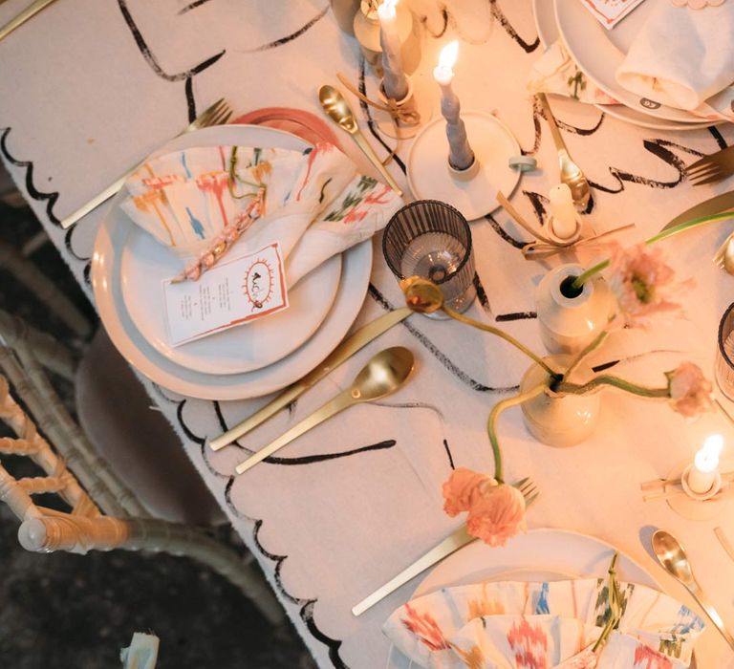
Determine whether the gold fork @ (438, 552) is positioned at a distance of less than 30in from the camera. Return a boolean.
false
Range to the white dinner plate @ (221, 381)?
120.8cm
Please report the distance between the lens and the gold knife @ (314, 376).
120.7cm
